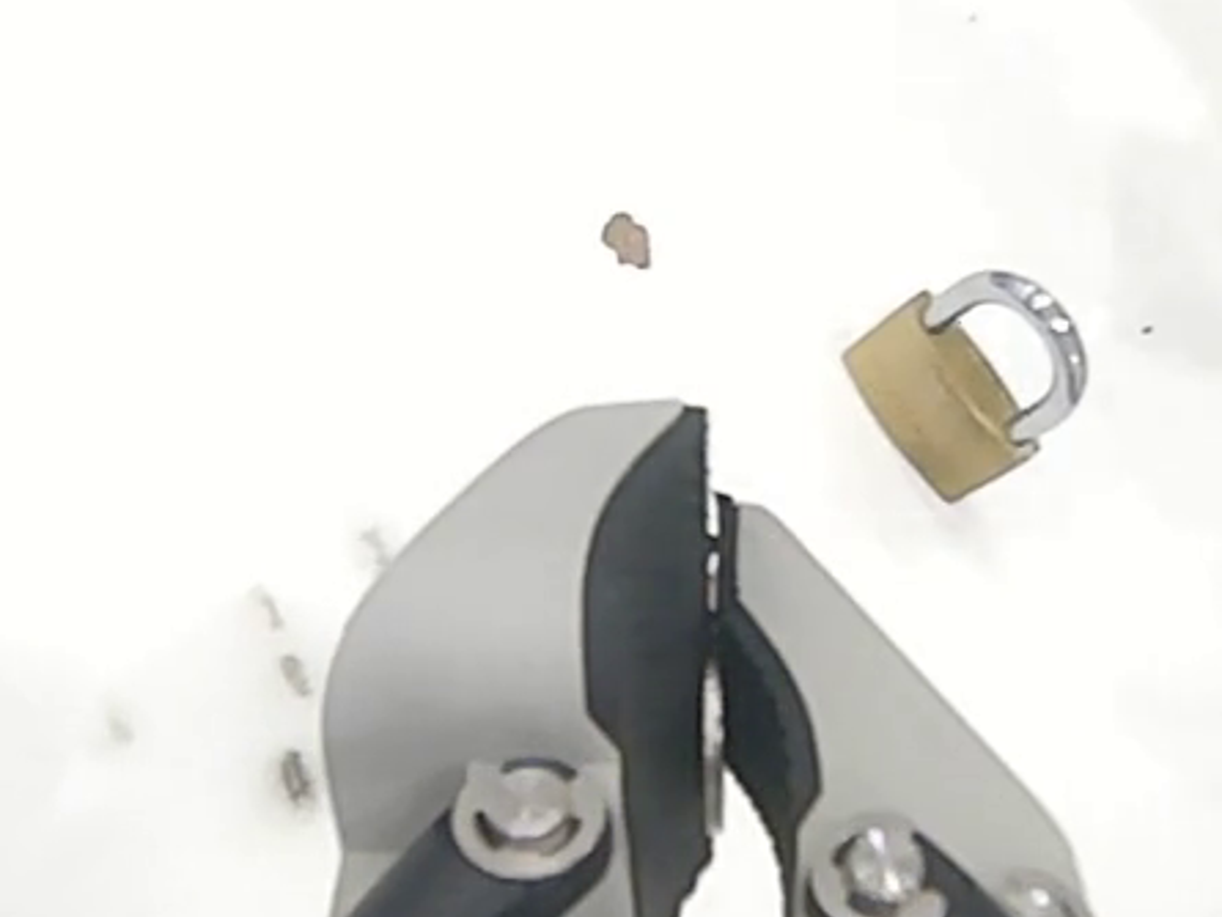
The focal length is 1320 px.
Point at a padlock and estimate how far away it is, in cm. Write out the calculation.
Position in the image: (970, 388)
Edge pixels: (923, 295), (1031, 457)
Apparent size = sqrt((1031 - 923)**2 + (457 - 295)**2) = 195 px
Real size ~ 4.3 cm
Distance from the camera = focal length * real size / apparent size = 1320 * 4.3 / 195 = 29.1 cm
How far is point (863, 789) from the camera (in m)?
0.097
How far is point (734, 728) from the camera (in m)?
0.120
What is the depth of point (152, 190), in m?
0.261
